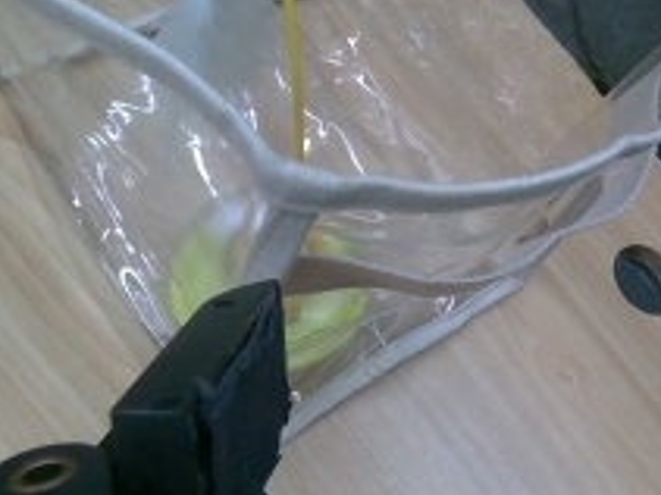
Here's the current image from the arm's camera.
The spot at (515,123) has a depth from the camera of 44.8 cm.
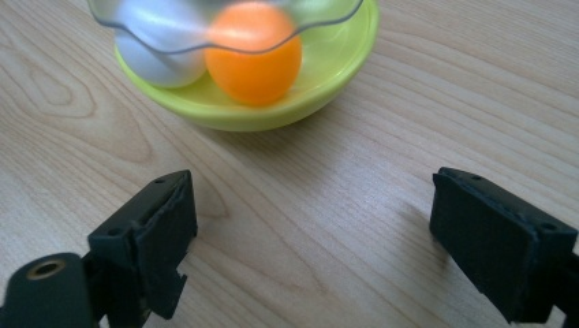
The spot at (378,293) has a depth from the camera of 9.2 cm.
